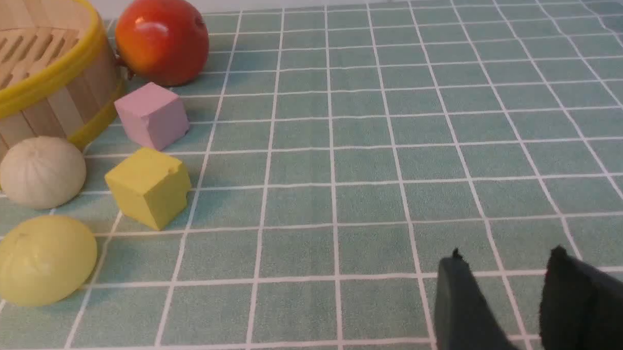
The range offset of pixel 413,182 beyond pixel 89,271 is 2.0 in.
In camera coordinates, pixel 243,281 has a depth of 10.5 in.
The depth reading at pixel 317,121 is 14.8 in.
